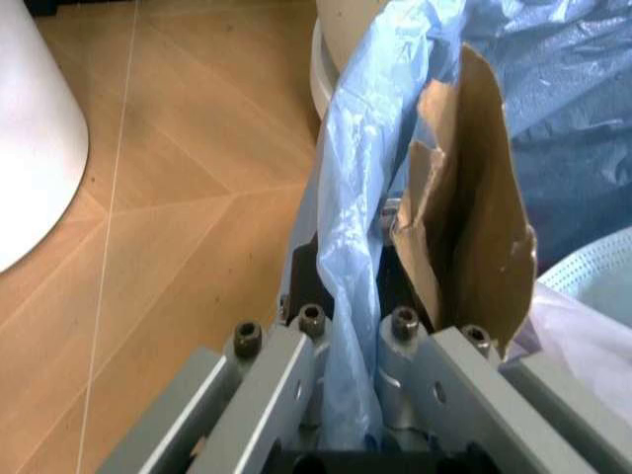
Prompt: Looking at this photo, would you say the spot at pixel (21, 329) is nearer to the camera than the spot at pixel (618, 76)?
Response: no

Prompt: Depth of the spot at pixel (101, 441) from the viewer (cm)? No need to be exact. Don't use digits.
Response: thirty-eight centimetres

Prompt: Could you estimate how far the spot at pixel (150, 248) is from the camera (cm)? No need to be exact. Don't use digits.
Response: forty-eight centimetres

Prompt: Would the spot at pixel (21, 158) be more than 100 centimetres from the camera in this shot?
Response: no

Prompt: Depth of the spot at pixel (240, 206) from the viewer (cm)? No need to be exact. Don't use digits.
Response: fifty-two centimetres

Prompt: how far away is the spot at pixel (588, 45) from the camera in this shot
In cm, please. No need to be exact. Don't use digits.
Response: fourteen centimetres

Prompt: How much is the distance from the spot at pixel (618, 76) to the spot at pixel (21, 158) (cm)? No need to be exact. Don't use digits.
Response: fifty-eight centimetres

